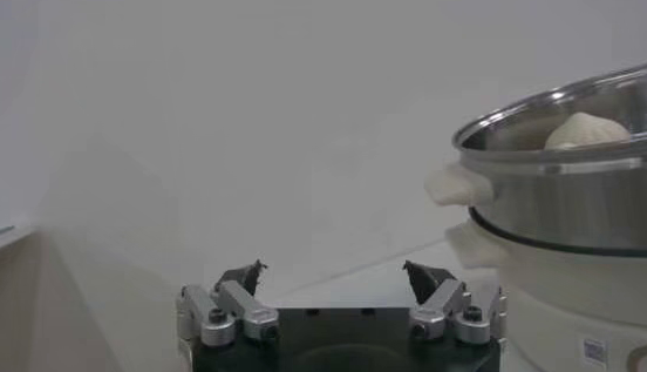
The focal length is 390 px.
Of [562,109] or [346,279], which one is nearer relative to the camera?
[562,109]

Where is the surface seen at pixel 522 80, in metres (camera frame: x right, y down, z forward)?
(0.328, -0.174, 0.645)

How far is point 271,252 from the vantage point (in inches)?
25.92

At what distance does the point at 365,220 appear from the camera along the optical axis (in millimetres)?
666

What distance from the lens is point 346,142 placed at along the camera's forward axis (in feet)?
2.077

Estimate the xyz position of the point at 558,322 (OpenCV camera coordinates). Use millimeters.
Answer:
(179, 104, 299)

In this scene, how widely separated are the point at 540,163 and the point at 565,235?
0.052 m

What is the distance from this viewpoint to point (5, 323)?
0.630m

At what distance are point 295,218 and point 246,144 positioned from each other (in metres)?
0.147

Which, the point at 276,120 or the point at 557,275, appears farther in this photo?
the point at 276,120

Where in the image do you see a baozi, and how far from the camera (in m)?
(587, 130), 0.394 m

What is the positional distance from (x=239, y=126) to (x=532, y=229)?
1.465 ft

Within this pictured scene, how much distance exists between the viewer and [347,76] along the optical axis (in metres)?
0.611

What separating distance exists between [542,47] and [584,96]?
24.2cm

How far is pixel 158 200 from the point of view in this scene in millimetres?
616

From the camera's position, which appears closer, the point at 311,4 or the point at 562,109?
the point at 562,109

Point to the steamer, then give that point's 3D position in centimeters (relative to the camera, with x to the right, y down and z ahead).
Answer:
(593, 200), at (16.9, 0.9, 24.5)

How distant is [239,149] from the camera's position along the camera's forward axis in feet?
2.015

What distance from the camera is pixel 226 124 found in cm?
60.3
